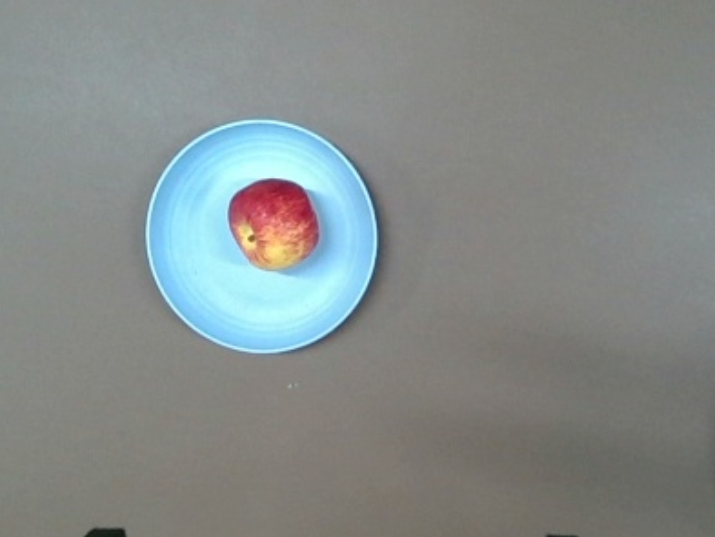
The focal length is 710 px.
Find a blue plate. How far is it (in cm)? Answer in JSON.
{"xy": [202, 284], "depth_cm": 62.4}
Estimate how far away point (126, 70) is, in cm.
61.3
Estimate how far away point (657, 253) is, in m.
0.622
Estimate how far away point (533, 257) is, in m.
0.625
